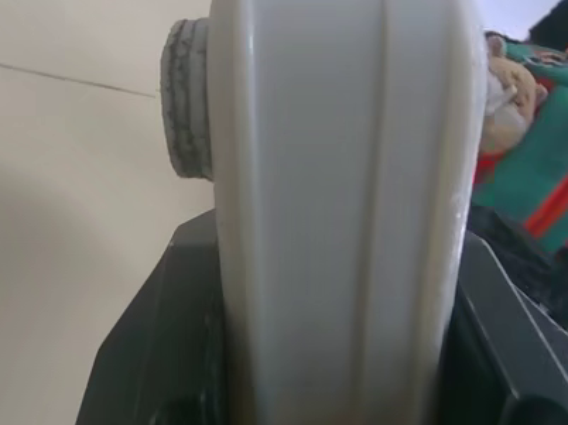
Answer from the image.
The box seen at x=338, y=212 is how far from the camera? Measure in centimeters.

5.8 centimeters

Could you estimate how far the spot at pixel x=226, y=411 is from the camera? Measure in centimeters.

6.3 centimeters

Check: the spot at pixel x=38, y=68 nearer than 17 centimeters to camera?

no

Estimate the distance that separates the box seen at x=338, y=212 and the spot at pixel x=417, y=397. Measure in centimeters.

2.4 centimeters

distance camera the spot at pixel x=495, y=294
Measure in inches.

2.6 inches

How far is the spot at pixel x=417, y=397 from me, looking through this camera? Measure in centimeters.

6.4 centimeters

